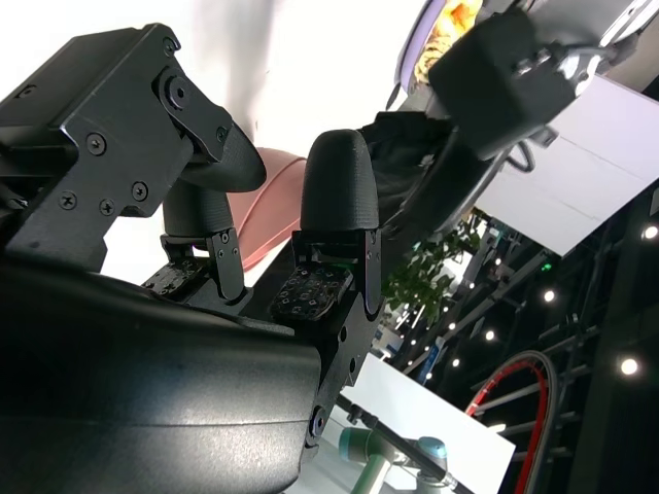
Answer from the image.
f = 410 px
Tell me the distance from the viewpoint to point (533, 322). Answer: 5101 mm
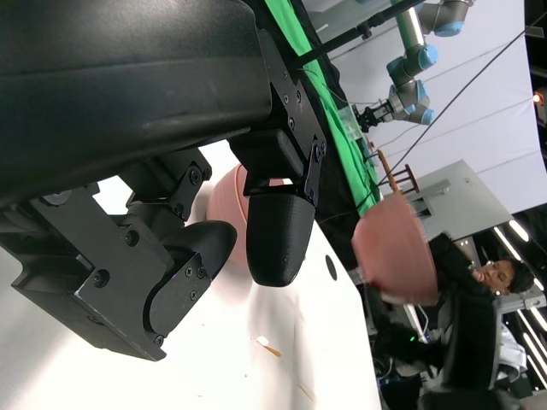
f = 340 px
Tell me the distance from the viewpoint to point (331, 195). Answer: 1104 mm
